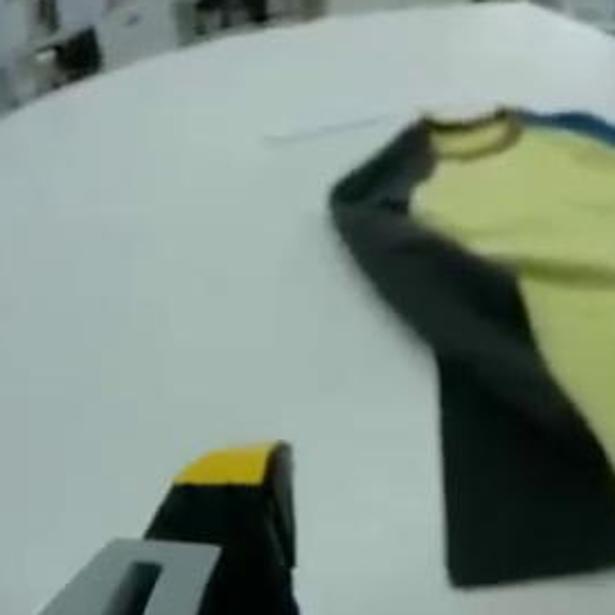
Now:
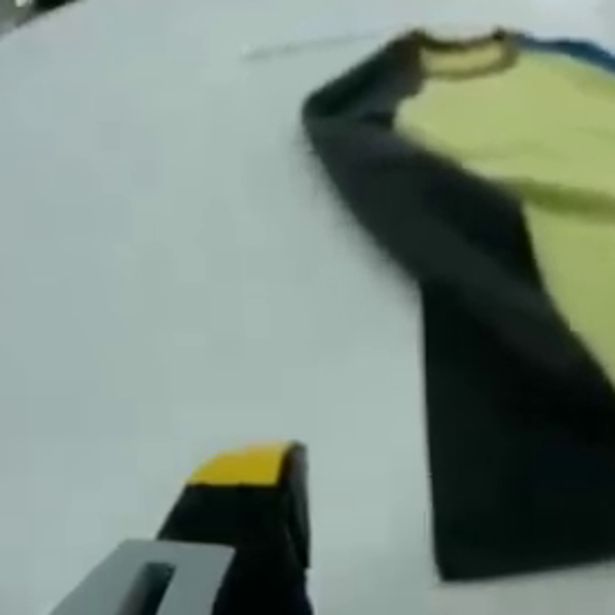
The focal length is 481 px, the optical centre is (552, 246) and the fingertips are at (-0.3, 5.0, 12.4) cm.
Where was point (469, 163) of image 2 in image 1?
[473, 242]
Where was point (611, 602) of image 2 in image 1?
[593, 610]
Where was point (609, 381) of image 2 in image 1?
[591, 431]
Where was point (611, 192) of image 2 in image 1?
[599, 262]
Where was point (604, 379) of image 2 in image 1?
[587, 429]
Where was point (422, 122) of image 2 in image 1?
[433, 205]
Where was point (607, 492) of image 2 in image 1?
[590, 519]
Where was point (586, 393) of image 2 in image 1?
[574, 440]
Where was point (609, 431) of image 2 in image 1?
[594, 469]
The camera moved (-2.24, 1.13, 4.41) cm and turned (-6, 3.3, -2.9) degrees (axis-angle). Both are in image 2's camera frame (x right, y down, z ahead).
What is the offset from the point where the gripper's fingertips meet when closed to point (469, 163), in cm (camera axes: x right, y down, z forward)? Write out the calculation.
In image 1: (473, 242)
Lens distortion: too large to triangulate
Depth by eye ≈ 30.3 cm
Right of the camera = (x − centre x) × depth / focal length = (469 − 552) × 30.3 / 481 = -5.2 cm
Down from the camera = (y − centre y) × depth / focal length = (163 − 246) × 30.3 / 481 = -5.2 cm
From the fingertips = (right, down, depth) − fingertips = (-5.2, -5.2, 30.3) − (-0.3, 5.0, 12.4) = (-4.9, -10.2, 17.9) cm
Would the fingertips close on that exact spot? no
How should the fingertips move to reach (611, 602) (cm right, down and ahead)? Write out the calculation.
In image 1: (593, 610)
Lens distortion: too large to triangulate
Depth by eye ≈ 14.5 cm
Right of the camera ≈ 2.2 cm
Down from the camera ≈ 13.6 cm
From the fingertips = (right, down, depth) − fingertips = (2.2, 13.6, 14.5) − (-0.3, 5.0, 12.4) = (2.5, 8.6, 2.1) cm
Would the fingertips close on that exact spot? no
